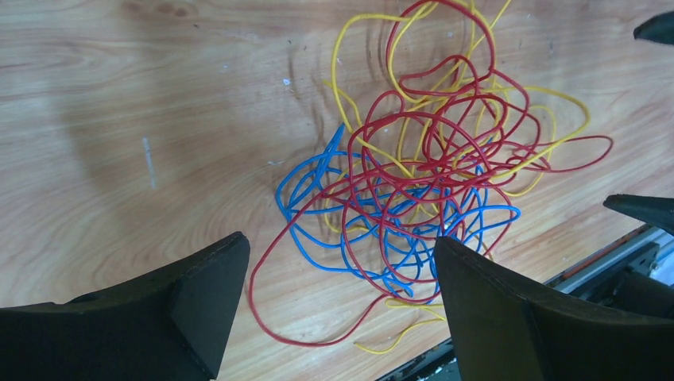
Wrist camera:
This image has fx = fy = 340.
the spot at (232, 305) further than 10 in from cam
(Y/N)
N

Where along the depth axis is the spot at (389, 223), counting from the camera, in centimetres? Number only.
21.5

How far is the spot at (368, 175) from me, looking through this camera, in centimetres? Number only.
19.4

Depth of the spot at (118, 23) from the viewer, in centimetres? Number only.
12.5

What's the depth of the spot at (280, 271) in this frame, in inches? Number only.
7.7

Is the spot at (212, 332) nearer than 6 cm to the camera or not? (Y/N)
N

